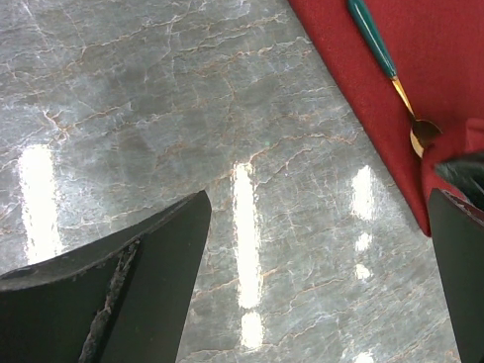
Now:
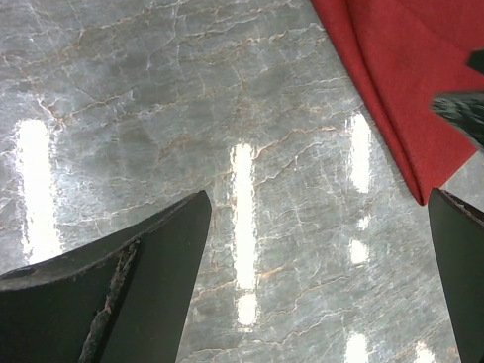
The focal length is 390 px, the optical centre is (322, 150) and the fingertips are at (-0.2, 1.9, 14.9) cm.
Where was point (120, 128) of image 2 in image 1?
[119, 137]
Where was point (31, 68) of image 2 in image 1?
[37, 83]
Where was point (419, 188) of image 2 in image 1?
[410, 192]
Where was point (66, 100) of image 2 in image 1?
[70, 111]
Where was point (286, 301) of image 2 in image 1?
[281, 303]
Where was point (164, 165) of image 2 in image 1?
[161, 171]
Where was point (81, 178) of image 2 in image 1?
[83, 184]
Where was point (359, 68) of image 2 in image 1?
[347, 79]
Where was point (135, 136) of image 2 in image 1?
[133, 144]
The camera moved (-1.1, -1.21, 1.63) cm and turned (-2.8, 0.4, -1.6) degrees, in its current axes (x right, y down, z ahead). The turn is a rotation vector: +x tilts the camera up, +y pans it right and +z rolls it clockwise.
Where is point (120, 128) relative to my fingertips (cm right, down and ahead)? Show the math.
Same point in image 1: (119, 137)
Lens distortion: small
Without the rotation = (119, 137) rotated by (2.8, -0.4, 1.6) degrees = (116, 112)
Disparity in y = 112 − 128 = -16 px
Pixels from centre = 112 − 150 = -38 px
Depth = (focal length × move down − pixels from centre × move ahead) / disparity = (390 × (-1.21) − (-38) × 1.63) / (-16) = (-471.9 − (-61.94)) / (-16) = -409.96 / (-16) = 25.6 cm
Right of the camera ≈ -13.4 cm
Down from the camera ≈ -1.5 cm
Offset = (right, down, depth) − fingertips = (-13.4, -1.5, 25.6) − (-0.2, 1.9, 14.9) = (-13.2, -3.4, 10.7) cm
If I closed now, would that point be between the fingertips? no
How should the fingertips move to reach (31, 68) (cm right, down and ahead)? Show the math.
Same point in image 1: (37, 83)
Lens distortion: too large to triangulate
Depth by eye ≈ 22.1 cm
Right of the camera ≈ -16.8 cm
Down from the camera ≈ -4.7 cm
Offset = (right, down, depth) − fingertips = (-16.8, -4.7, 22.1) − (-0.2, 1.9, 14.9) = (-16.6, -6.6, 7.2) cm
If I closed now, would that point be between the fingertips? no
